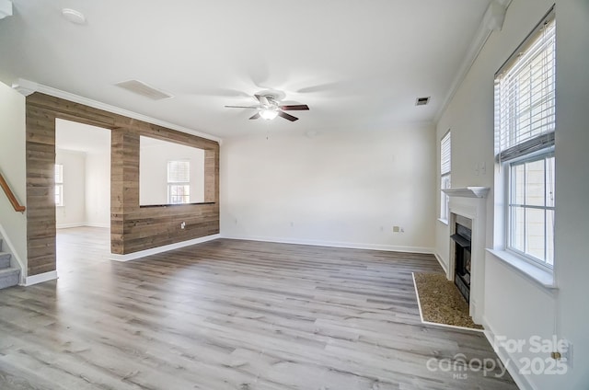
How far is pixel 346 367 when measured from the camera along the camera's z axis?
71.8 inches

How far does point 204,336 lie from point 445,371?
6.34 ft

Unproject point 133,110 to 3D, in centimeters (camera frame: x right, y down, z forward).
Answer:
(-291, -152, 451)

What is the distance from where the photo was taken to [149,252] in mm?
5062

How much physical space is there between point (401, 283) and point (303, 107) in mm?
2831

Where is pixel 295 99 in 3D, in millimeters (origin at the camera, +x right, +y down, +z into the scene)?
(22, -1484, 3883)

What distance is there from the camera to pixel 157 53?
2605 millimetres

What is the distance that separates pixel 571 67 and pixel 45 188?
5.51m

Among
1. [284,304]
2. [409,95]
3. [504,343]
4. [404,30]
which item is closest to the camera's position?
[504,343]

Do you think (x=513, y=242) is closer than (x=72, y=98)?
Yes

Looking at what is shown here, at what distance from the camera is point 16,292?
3.18 metres

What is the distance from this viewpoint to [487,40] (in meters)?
2.23

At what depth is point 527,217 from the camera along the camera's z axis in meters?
1.78

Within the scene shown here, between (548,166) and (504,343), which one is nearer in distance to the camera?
(548,166)

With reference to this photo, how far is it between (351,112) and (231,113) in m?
2.21

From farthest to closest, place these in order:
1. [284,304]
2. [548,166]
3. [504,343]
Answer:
[284,304]
[504,343]
[548,166]

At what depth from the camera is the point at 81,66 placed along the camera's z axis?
2867 mm

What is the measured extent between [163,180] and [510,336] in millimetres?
8547

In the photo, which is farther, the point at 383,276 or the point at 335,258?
the point at 335,258

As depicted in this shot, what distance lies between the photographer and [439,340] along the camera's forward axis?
2.14m

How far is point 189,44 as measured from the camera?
2.45 metres

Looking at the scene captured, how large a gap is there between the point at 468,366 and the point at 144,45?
12.9 ft

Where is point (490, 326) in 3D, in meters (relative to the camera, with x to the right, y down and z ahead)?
(1.70, 1.14, 2.16)
